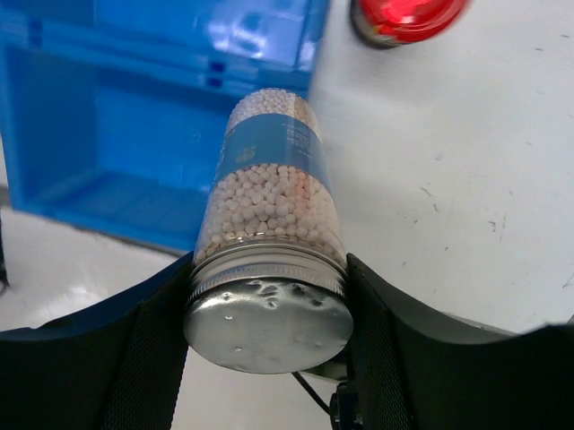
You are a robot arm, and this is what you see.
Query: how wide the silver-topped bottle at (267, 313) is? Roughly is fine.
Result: ~5 cm
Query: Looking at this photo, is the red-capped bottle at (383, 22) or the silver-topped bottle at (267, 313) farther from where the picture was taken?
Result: the red-capped bottle
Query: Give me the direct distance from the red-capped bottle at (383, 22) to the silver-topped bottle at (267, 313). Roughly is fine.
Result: ~19 cm
